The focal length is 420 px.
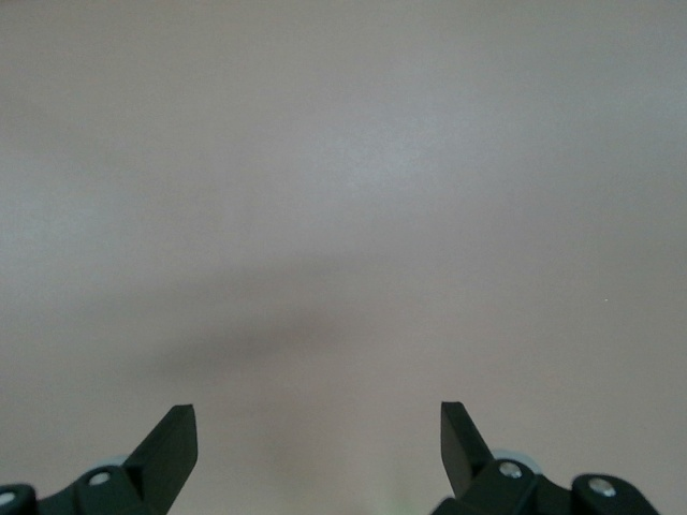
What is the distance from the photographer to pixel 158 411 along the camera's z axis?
0.657 metres

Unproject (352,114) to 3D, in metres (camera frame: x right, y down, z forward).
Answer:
(0.009, -0.209, 0.597)

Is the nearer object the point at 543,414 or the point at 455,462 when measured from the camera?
the point at 455,462

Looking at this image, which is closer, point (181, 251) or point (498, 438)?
point (181, 251)

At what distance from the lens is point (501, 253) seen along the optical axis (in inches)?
24.80

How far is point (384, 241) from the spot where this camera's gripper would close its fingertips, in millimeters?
474

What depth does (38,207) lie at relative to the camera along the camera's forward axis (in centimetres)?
60.7

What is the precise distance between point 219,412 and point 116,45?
56.3 cm

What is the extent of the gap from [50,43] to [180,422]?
667 mm

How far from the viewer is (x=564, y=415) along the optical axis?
671mm

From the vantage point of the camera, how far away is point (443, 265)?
2.072 feet

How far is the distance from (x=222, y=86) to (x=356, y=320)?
39.4 centimetres

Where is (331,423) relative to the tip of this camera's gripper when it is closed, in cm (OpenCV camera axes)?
(-1.3, 20.4, 50.2)

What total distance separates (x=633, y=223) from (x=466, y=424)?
64.6 centimetres

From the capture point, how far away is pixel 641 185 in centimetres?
61.7

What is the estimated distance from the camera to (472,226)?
62.3 cm

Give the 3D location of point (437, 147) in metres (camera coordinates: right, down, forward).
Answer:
(0.133, -0.163, 0.605)

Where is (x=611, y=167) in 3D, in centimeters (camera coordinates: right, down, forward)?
(39.5, -13.6, 61.3)

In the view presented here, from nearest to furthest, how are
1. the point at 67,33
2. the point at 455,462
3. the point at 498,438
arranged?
the point at 455,462
the point at 67,33
the point at 498,438

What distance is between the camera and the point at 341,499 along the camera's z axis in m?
0.686

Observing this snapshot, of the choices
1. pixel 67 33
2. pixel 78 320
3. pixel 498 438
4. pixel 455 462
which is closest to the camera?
pixel 455 462

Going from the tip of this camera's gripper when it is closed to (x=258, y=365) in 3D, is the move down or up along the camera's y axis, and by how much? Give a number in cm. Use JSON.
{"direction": "down", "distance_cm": 10.7}

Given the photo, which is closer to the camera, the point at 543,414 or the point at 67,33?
the point at 67,33

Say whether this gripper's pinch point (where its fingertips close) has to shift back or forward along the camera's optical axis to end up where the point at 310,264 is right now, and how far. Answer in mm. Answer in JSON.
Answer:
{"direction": "forward", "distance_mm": 465}

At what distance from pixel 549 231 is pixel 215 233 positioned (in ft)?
1.647

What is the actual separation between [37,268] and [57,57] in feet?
1.007

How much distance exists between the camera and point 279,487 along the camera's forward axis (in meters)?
0.680
